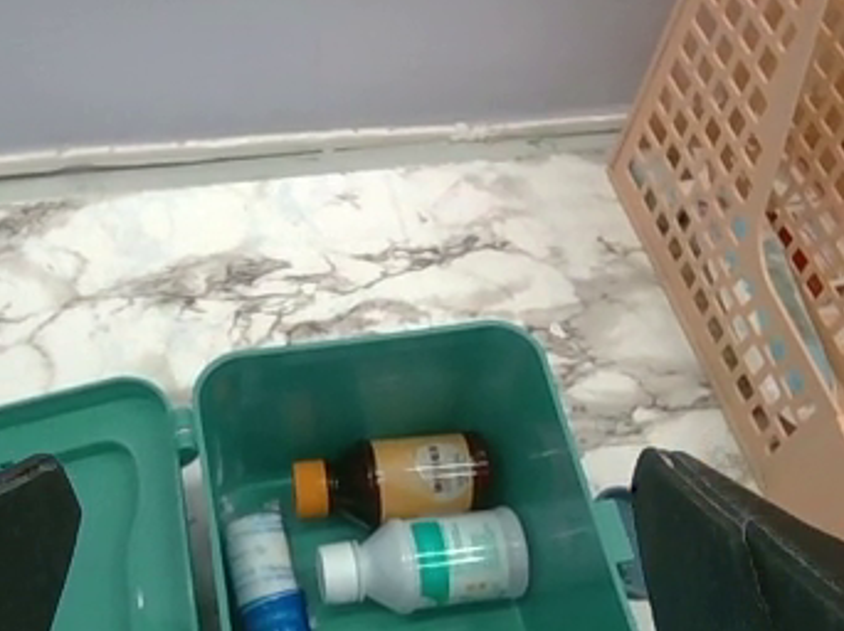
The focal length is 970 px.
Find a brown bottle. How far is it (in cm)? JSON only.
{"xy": [381, 481], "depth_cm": 47.7}
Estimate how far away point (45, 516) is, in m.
0.14
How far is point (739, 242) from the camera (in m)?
0.54
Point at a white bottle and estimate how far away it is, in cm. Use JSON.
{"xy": [435, 560], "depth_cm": 45.7}
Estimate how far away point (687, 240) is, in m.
0.59
